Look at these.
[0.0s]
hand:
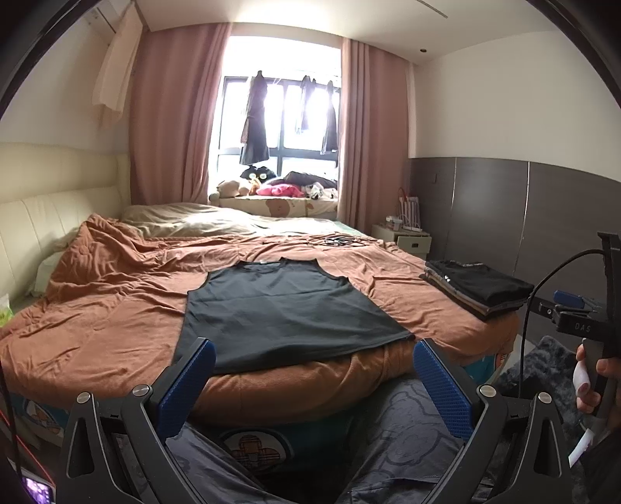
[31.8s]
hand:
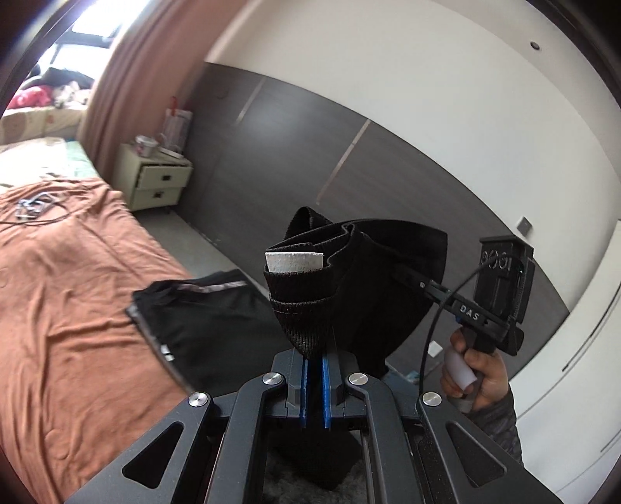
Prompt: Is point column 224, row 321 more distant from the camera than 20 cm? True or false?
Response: True.

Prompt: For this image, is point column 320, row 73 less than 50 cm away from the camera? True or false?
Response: False.

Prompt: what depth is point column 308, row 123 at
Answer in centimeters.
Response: Judging by eye, point column 308, row 123 is 107.7 cm from the camera.

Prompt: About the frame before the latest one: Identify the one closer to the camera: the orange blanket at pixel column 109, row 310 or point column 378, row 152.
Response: Of the orange blanket at pixel column 109, row 310 and point column 378, row 152, the camera is closer to the orange blanket at pixel column 109, row 310.

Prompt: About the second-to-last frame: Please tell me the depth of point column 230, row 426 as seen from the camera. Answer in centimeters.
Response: The z-distance from the camera to point column 230, row 426 is 35.2 cm.

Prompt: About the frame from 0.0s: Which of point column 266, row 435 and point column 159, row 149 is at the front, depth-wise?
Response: Looking at point column 266, row 435 and point column 159, row 149, what sits nearer the lens is point column 266, row 435.

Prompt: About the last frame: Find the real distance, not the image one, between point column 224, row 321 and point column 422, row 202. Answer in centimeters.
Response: Measured point to point, point column 224, row 321 and point column 422, row 202 are 103.7 cm apart.

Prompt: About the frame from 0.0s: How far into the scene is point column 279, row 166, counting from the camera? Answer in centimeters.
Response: The range from the camera to point column 279, row 166 is 226.2 cm.

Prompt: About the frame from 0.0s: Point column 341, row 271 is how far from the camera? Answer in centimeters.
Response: The z-distance from the camera to point column 341, row 271 is 92.2 cm.

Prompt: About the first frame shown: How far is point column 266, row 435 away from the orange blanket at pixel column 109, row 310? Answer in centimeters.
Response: Measured in 3D, the distance from point column 266, row 435 to the orange blanket at pixel column 109, row 310 is 54.6 cm.

